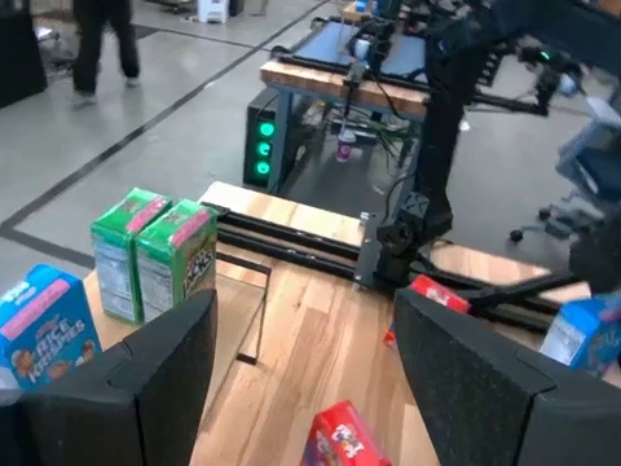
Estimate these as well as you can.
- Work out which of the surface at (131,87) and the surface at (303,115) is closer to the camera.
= surface at (303,115)
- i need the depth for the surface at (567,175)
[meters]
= 2.24
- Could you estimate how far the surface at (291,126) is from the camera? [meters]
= 2.19
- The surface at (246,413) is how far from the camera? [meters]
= 0.52
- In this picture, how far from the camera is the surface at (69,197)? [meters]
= 2.18
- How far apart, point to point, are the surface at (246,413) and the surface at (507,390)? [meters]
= 0.51
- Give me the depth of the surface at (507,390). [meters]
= 0.07
